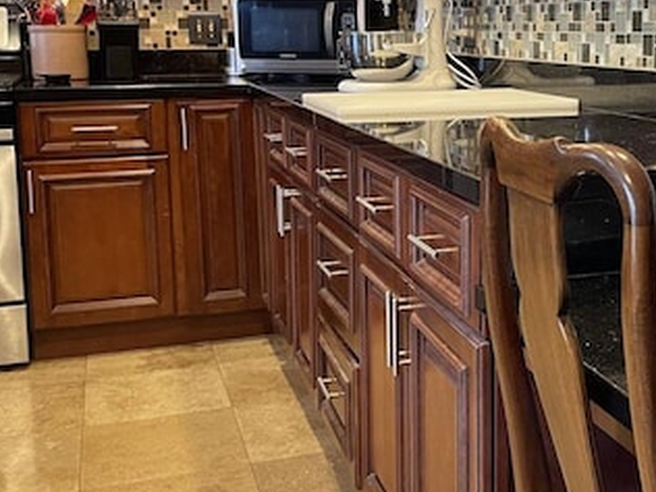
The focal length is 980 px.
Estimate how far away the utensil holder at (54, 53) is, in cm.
319.5
